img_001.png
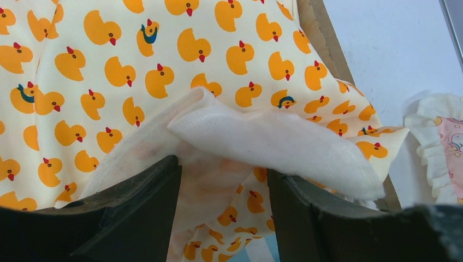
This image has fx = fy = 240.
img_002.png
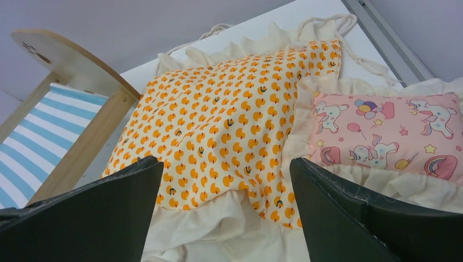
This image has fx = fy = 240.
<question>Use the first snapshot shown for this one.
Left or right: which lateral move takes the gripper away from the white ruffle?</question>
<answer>left</answer>
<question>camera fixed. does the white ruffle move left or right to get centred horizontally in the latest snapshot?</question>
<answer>left</answer>
